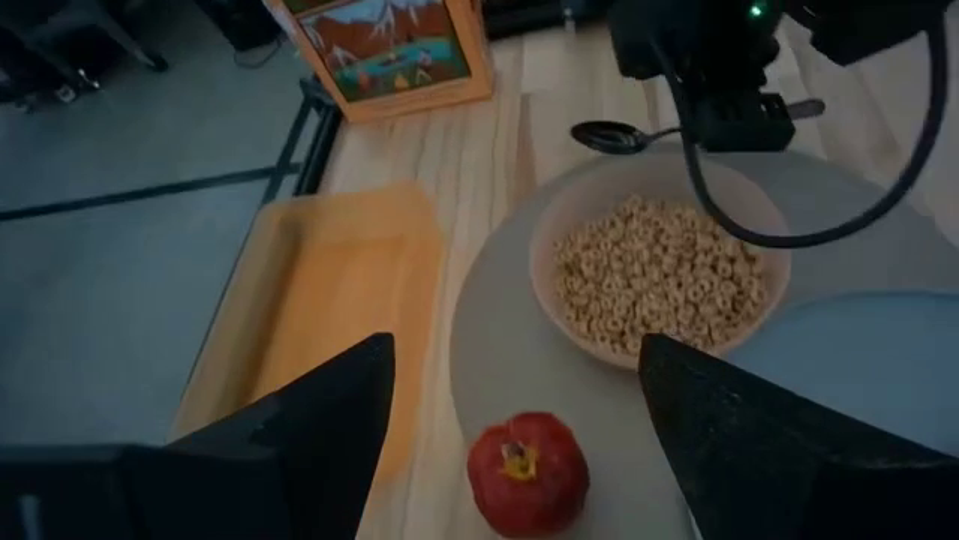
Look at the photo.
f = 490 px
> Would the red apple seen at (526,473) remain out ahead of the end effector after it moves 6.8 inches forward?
no
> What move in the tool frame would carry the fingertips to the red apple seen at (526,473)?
0.5 inches to the right, 5.5 inches down, 4.7 inches forward
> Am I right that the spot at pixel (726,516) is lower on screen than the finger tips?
yes
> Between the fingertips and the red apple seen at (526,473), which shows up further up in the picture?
the fingertips
